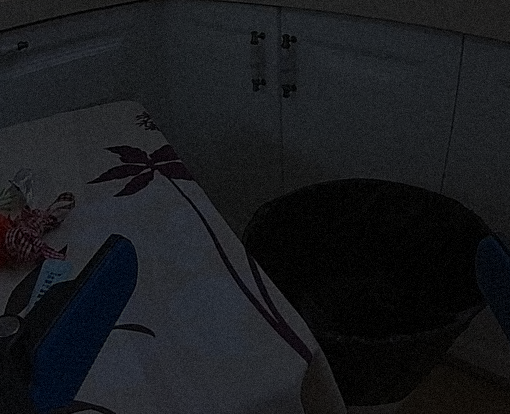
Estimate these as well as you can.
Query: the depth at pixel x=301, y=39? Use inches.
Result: That's 26 in.
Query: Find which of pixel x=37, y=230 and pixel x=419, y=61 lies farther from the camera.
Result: Probably pixel x=419, y=61.
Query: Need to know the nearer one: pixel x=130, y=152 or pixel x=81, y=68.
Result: pixel x=130, y=152
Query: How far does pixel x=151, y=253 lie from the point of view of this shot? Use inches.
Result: Around 13 in.
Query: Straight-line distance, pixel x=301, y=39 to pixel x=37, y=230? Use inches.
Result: 21 in or so.
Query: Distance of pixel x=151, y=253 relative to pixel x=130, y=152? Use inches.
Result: About 7 in.
